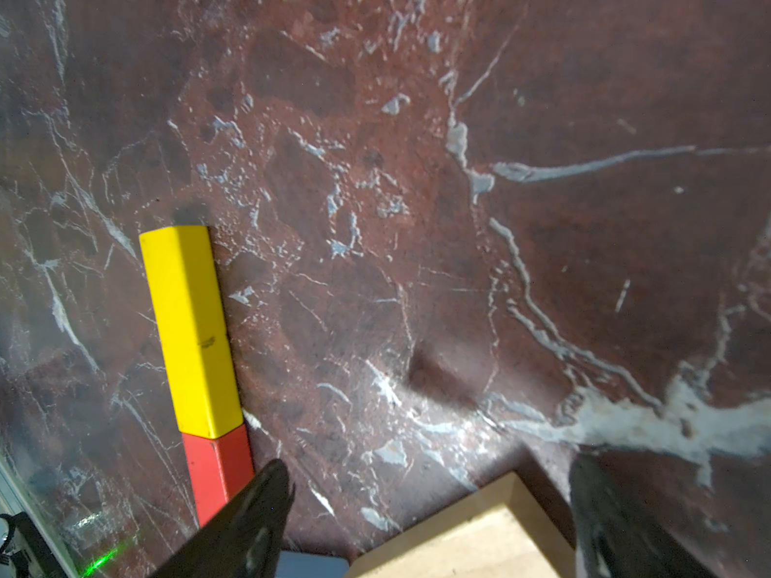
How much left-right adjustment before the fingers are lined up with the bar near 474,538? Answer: My estimate is 1.4 cm right.
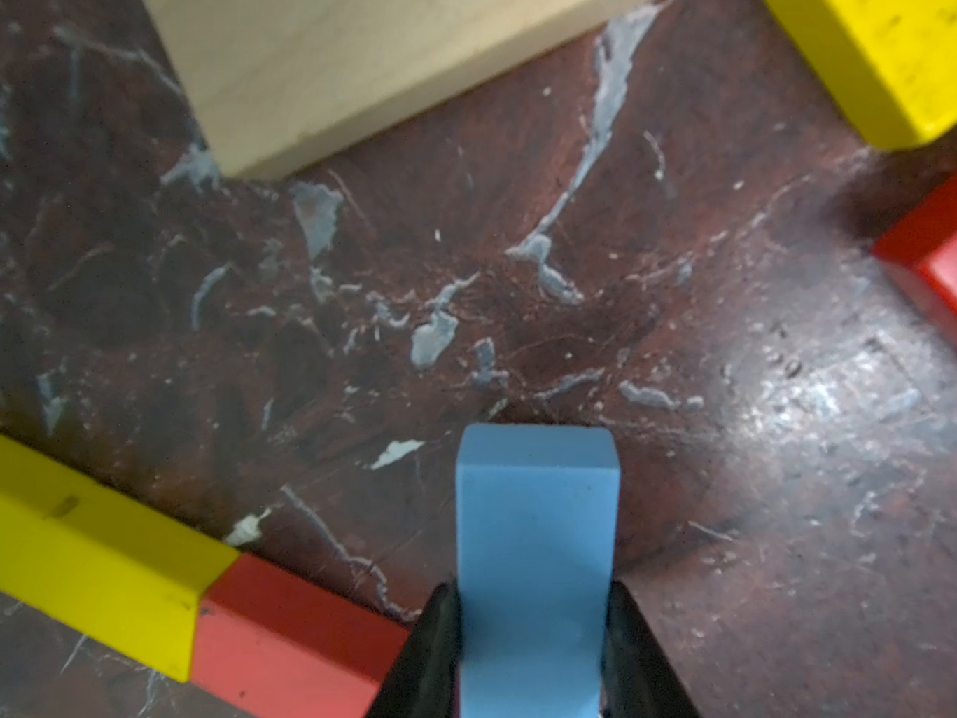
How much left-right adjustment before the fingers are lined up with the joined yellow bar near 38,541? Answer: My estimate is 11.7 cm left.
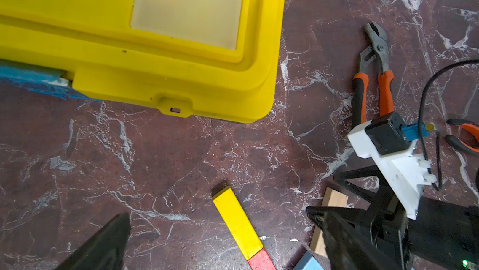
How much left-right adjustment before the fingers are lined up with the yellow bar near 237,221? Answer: My estimate is 1.7 cm right.
